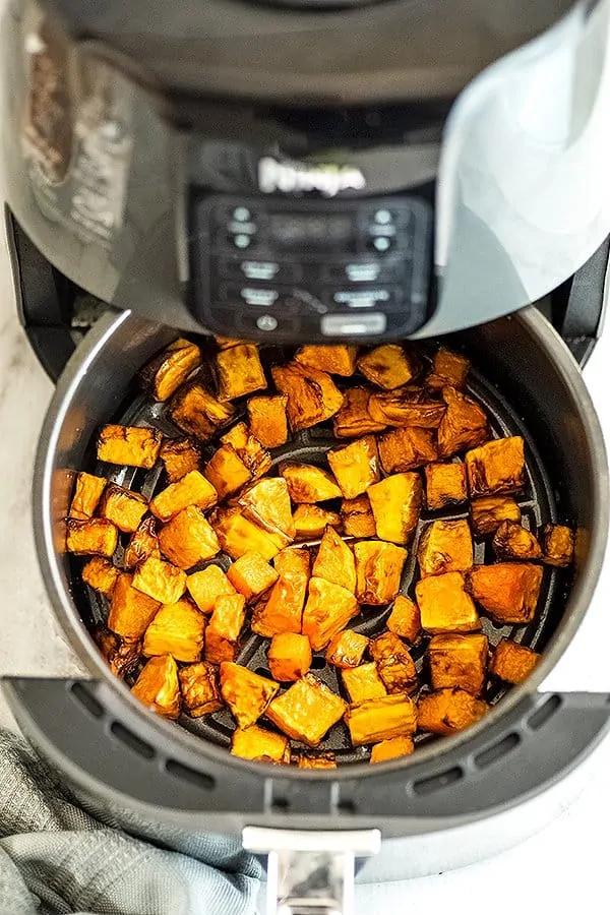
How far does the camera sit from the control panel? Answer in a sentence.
Measured from the camera, the control panel is 20.5 inches away.
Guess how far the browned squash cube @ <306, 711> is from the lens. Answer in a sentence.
Measured from the camera, the browned squash cube @ <306, 711> is 26.7 inches away.
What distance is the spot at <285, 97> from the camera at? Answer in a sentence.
The range from the camera to the spot at <285, 97> is 19.6 inches.
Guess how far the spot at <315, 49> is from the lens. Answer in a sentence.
In camera coordinates, the spot at <315, 49> has a depth of 19.7 inches.
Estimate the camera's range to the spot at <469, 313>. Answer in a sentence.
The spot at <469, 313> is at a depth of 21.8 inches.
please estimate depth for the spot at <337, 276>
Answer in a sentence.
As far as I can tell, the spot at <337, 276> is 20.6 inches from the camera.
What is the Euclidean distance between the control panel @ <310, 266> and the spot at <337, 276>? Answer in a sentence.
The direct distance between the control panel @ <310, 266> and the spot at <337, 276> works out to 0.4 inches.
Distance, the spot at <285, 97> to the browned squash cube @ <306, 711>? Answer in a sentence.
The 3D distance between the spot at <285, 97> and the browned squash cube @ <306, 711> comes to 11.2 inches.
